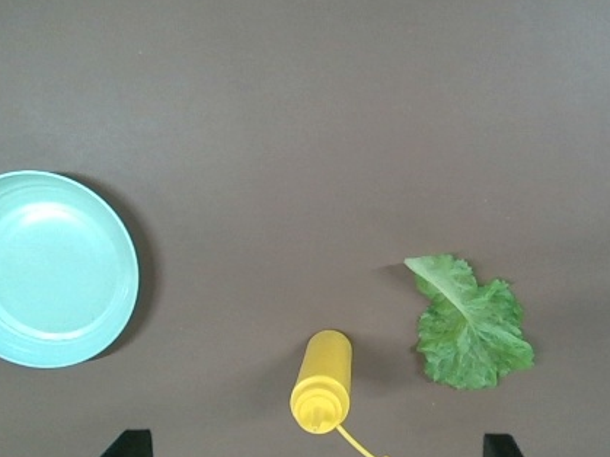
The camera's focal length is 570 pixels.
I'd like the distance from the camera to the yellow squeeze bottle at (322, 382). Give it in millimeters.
451 mm or so.
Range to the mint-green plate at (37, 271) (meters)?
It's 0.601 m away.
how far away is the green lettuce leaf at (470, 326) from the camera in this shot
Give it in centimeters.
Somewhere near 54.9 cm.
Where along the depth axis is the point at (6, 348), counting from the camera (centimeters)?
The point at (6, 348) sits about 59.8 cm away.
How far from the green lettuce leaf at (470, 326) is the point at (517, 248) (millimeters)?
93 mm
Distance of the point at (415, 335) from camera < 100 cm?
Yes
